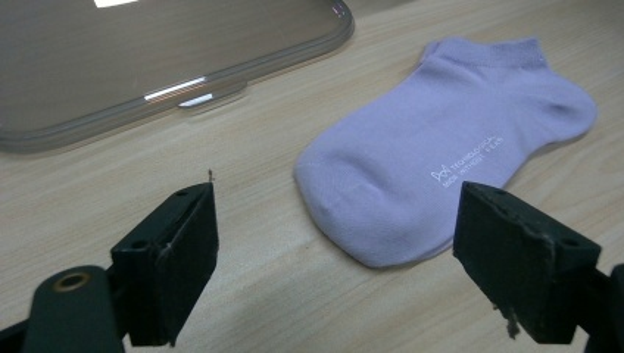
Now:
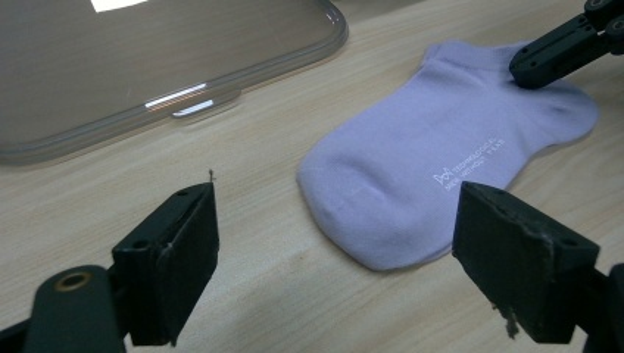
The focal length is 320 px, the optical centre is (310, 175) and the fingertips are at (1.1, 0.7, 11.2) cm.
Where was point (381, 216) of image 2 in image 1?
[378, 213]
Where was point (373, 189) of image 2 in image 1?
[370, 185]
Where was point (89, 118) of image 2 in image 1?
[95, 108]
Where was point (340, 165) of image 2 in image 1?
[337, 161]
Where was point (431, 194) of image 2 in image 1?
[429, 191]
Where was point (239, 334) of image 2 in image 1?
[245, 322]
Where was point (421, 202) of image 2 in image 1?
[418, 199]
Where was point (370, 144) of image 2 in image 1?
[367, 141]
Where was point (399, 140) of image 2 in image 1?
[397, 137]
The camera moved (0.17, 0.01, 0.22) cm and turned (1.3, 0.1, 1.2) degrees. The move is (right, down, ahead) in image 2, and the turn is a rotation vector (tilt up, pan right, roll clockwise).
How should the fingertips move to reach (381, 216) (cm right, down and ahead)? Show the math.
Same point in image 1: (378, 213)
Lens distortion: small
Without the rotation = (378, 213) rotated by (-1.3, -0.1, -1.2) degrees = (378, 219)
Disparity in x = 378 - 381 = -3 px, too small to triangulate
Estimated depth ~ 13.8 cm
Right of the camera = (x - centre x) * depth / focal length = (381 - 310) * 13.8 / 320 = 3.1 cm
Down from the camera = (y - centre y) * depth / focal length = (216 - 175) * 13.8 / 320 = 1.8 cm
From the fingertips = (right, down, depth) - fingertips = (3.1, 1.8, 13.8) - (1.1, 0.7, 11.2) = (2.0, 1.1, 2.6) cm
Would closing now pinch that exact spot? no
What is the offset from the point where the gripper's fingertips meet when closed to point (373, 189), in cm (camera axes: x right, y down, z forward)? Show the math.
Same point in image 1: (370, 185)
Lens distortion: small
Without the rotation = (370, 185) rotated by (-1.3, -0.1, -1.2) degrees = (370, 191)
Disparity in x = 370 - 373 = -3 px, too small to triangulate
Estimated depth ~ 14.6 cm
Right of the camera = (x - centre x) * depth / focal length = (373 - 310) * 14.6 / 320 = 2.9 cm
Down from the camera = (y - centre y) * depth / focal length = (189 - 175) * 14.6 / 320 = 0.6 cm
From the fingertips = (right, down, depth) - fingertips = (2.9, 0.6, 14.6) - (1.1, 0.7, 11.2) = (1.8, -0.1, 3.4) cm
Would closing now pinch that exact spot? no
